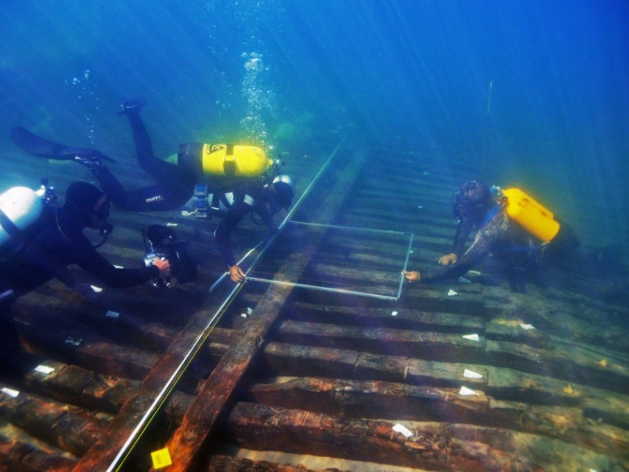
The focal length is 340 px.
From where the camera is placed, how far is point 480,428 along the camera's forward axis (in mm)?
3066

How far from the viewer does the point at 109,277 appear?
3.68 m

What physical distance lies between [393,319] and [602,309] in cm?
333

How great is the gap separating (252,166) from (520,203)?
12.4 feet

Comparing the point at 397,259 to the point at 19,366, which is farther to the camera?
the point at 397,259

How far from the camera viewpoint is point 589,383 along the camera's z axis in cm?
374

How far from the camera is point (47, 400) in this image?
309cm

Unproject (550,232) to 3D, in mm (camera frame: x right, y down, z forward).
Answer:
(3309, -54, 4934)

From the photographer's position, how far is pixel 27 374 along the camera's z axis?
3316mm

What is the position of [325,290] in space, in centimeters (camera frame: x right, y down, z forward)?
(14, 74, 466)

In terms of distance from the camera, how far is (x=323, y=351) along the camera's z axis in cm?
364

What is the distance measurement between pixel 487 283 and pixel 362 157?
5912mm

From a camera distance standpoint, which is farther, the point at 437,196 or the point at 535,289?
the point at 437,196

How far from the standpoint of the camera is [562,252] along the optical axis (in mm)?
5332

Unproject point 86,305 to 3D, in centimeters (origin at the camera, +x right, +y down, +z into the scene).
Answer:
(-292, 88, 429)

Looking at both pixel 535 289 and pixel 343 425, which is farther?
pixel 535 289

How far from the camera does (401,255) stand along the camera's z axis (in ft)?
19.1

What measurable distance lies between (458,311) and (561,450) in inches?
67.7

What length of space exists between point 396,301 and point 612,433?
7.60 feet

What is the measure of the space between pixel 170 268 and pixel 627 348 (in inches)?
225

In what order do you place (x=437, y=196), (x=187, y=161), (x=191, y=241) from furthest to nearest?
1. (x=437, y=196)
2. (x=191, y=241)
3. (x=187, y=161)

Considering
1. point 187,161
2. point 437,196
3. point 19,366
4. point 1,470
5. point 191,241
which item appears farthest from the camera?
point 437,196

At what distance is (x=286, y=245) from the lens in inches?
227
